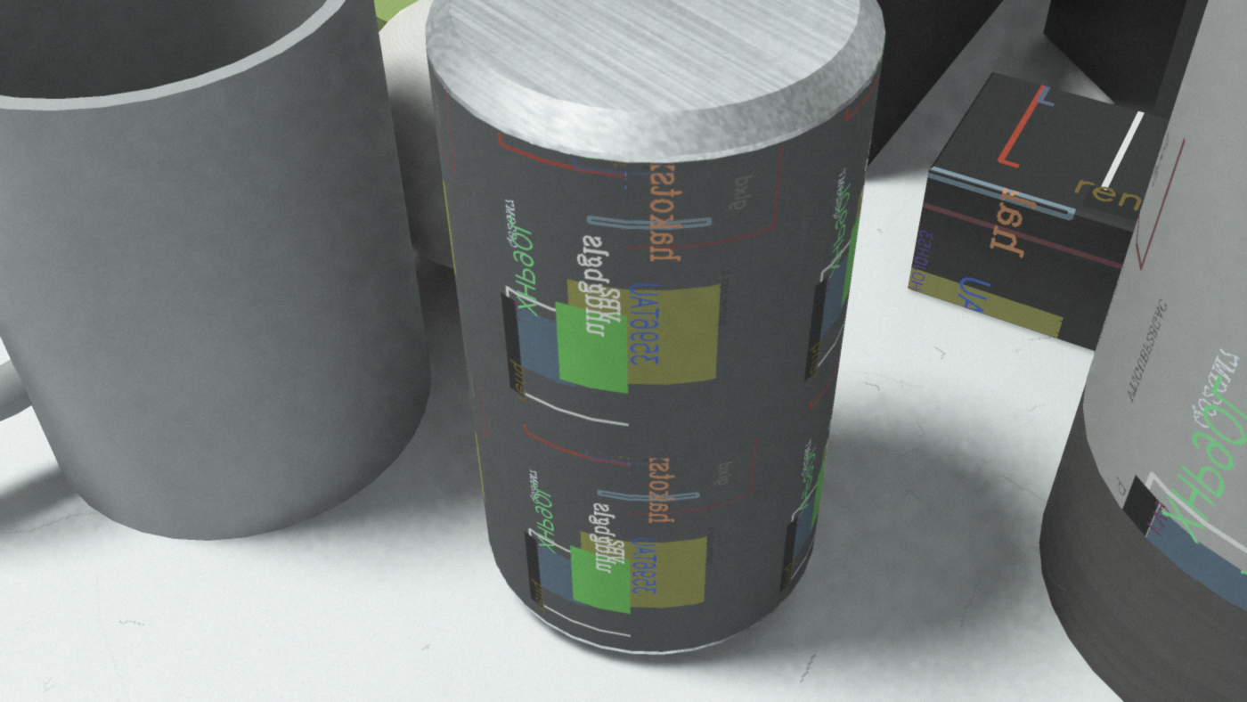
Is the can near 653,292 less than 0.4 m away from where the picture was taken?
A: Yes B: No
A
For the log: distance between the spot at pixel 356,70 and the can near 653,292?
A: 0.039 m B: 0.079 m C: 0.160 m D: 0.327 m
B
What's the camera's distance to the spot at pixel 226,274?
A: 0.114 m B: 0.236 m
B
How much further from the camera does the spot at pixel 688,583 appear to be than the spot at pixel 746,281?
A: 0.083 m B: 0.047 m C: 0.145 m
B
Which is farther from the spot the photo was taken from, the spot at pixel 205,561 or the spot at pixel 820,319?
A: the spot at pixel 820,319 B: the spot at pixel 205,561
B
